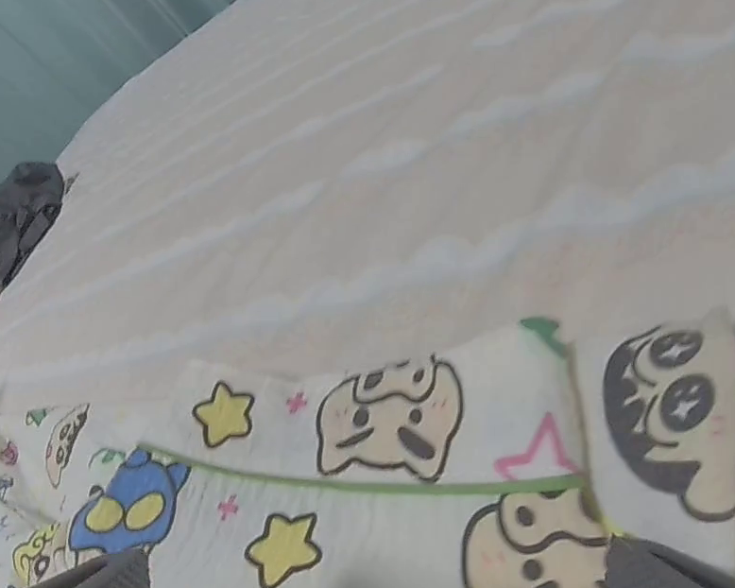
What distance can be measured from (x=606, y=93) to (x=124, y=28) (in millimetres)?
1866

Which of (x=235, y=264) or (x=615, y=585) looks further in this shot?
(x=235, y=264)

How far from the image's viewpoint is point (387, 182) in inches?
8.86

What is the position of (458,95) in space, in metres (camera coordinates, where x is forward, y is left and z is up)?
(0.238, -0.046, 0.101)

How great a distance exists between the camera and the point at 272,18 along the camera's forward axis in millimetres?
667

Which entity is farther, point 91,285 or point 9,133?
point 9,133

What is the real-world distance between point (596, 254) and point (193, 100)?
1.971 ft

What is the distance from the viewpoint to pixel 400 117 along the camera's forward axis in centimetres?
25.7

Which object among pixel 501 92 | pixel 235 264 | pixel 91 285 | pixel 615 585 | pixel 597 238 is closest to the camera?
pixel 615 585

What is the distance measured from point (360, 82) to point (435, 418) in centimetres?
25.4

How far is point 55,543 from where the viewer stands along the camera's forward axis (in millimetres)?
143

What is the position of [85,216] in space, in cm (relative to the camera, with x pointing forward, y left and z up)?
(57.3, 36.2, 10.2)

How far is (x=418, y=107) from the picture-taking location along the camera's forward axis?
25.2 cm

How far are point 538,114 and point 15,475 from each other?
0.353 meters

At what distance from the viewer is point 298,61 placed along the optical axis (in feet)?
1.422

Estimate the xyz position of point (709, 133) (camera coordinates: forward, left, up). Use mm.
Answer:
(142, -116, 55)

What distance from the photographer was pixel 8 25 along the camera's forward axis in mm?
1495

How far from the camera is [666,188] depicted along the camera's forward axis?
0.140 metres

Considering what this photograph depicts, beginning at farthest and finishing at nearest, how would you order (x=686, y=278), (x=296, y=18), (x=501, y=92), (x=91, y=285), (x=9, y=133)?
(x=9, y=133)
(x=296, y=18)
(x=91, y=285)
(x=501, y=92)
(x=686, y=278)

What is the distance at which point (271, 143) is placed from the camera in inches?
13.28

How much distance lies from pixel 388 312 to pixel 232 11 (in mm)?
1135

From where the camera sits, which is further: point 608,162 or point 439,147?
point 439,147

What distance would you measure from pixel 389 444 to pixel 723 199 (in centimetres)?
12.4
